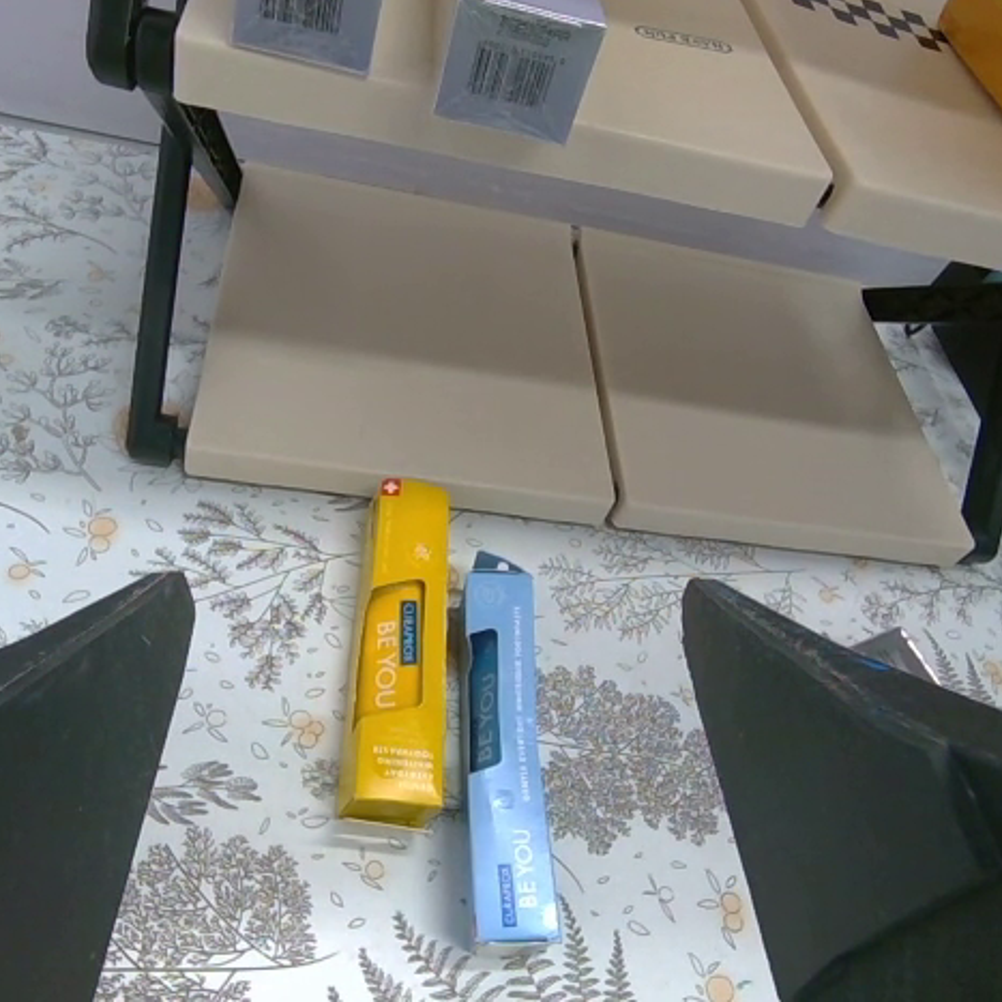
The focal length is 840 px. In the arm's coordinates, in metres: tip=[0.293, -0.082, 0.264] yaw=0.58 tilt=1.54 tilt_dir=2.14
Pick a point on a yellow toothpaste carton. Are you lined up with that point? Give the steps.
Yellow toothpaste carton: at (395, 743)
Spot straight below the gripper: (282, 899)
Offset right in the image ≈ 0.036 m
Offset up in the image ≈ 0.054 m
Image right, in the arm's axes = (cos(yaw), sin(yaw)) = (cos(0.58), sin(0.58)) = (0.836, 0.548)
Image up, in the arm's axes = (-sin(yaw), cos(yaw)) = (-0.548, 0.836)
Move = offset right * image right + offset up * image up = 0.036 * (0.836, 0.548) + 0.054 * (-0.548, 0.836) = (0.001, 0.065) m
Target = tip + move = (0.293, -0.082) + (0.001, 0.065) = (0.294, -0.017) m
Distance to move = sqrt(0.001^2 + 0.065^2) = 0.065 m
Lined up (within 0.02 m)? 0.065 >= 0.02, so no
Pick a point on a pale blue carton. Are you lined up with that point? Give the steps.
Pale blue carton: at (509, 829)
Spot straight below the gripper: (282, 899)
Offset right in the image ≈ 0.083 m
Offset up in the image ≈ 0.022 m
Image right, in the arm's axes = (cos(yaw), sin(yaw)) = (cos(0.58), sin(0.58)) = (0.836, 0.548)
Image up, in the arm's axes = (-sin(yaw), cos(yaw)) = (-0.548, 0.836)
Move = offset right * image right + offset up * image up = 0.083 * (0.836, 0.548) + 0.022 * (-0.548, 0.836) = (0.057, 0.064) m
Target = tip + move = (0.293, -0.082) + (0.057, 0.064) = (0.350, -0.018) m
Distance to move = sqrt(0.057^2 + 0.064^2) = 0.086 m
Lined up (within 0.02 m)? 0.086 >= 0.02, so no
